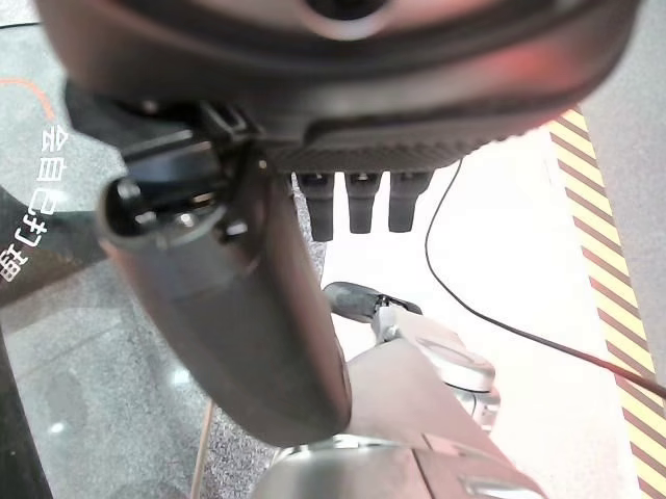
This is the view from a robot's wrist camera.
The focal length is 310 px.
How far is point (x=298, y=233) from me, looking through this camera? Use centimetres.

Around 7.4 centimetres.

What is the distance between the camera and point (x=293, y=85)? Use centimetres.

Around 4.6 centimetres.

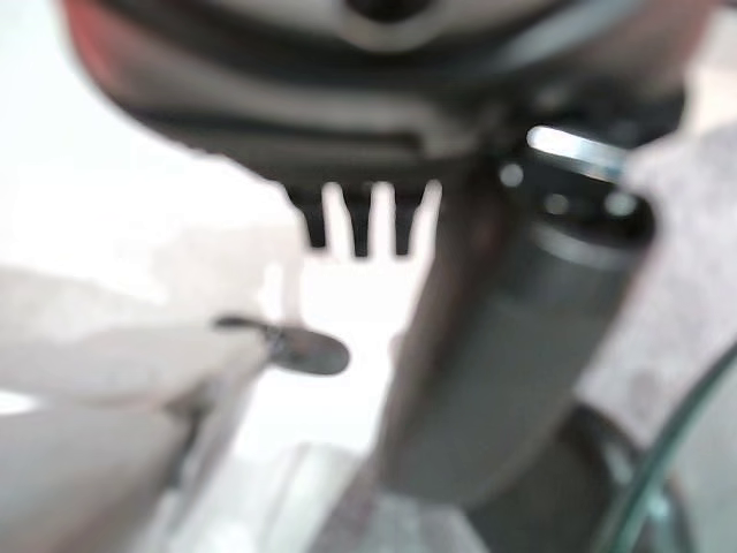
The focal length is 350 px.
How far is point (x=456, y=304) from me, looking through this camera? Use centimetres.

Around 5.7 centimetres.

What is the distance between the camera and point (x=61, y=532)? Use centimetres.

Around 10.3 centimetres.

